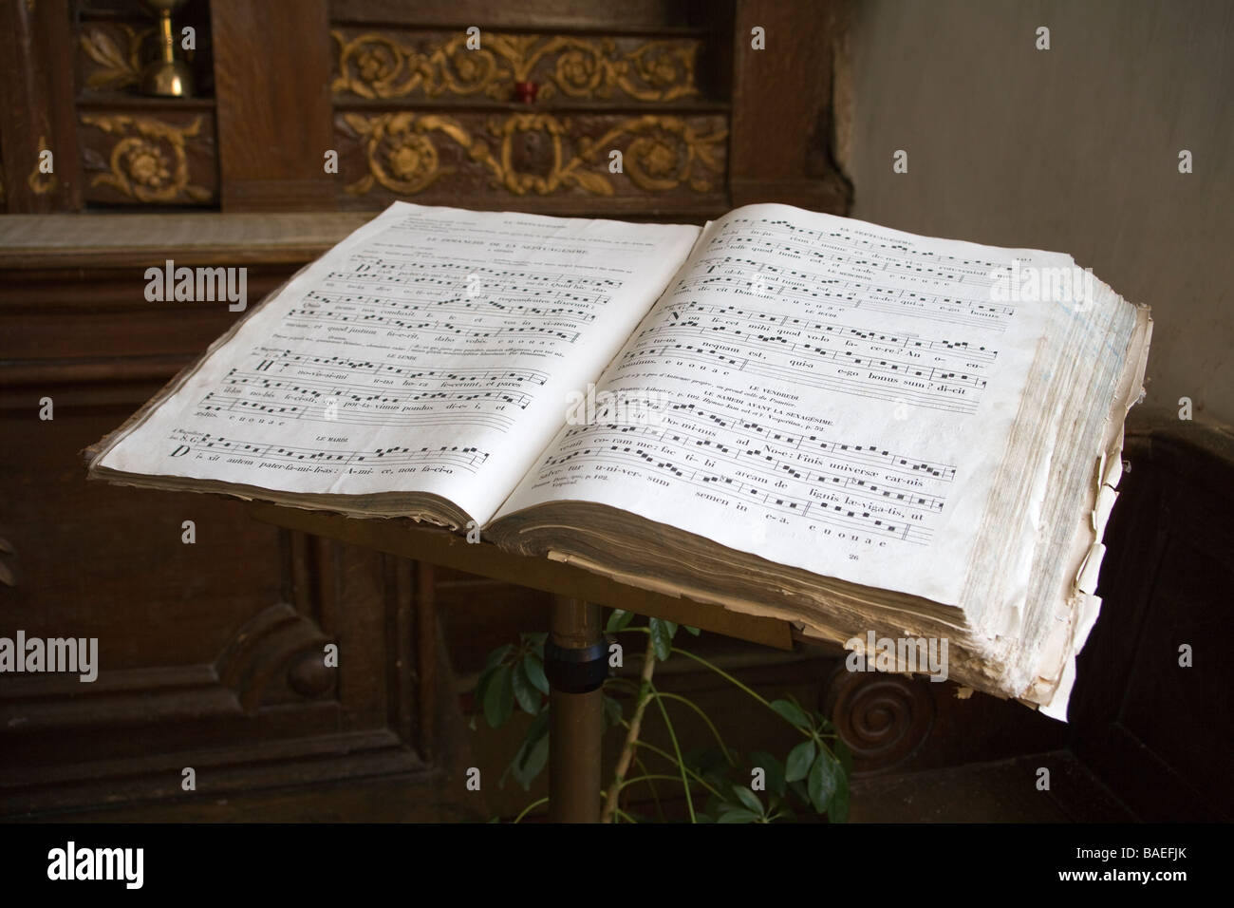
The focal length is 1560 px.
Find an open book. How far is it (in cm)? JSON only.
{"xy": [698, 418], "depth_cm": 83.9}
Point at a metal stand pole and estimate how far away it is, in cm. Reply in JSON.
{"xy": [574, 710], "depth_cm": 100.9}
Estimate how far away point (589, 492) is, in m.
0.79
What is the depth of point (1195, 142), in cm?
126.6
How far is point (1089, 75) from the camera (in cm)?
141.4
